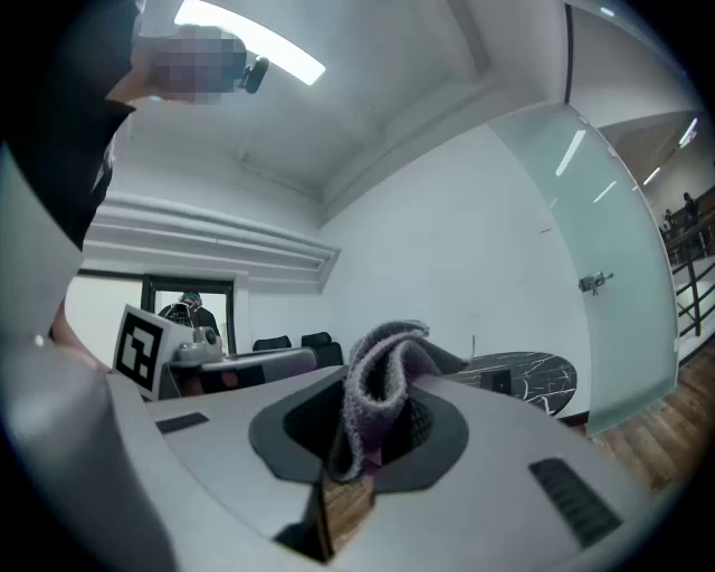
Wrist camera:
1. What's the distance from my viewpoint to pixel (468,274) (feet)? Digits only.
3.6
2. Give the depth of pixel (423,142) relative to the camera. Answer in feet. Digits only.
4.5
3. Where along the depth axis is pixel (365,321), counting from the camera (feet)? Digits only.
5.5
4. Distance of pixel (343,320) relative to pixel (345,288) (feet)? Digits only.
1.2
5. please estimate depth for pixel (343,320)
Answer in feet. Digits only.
6.1
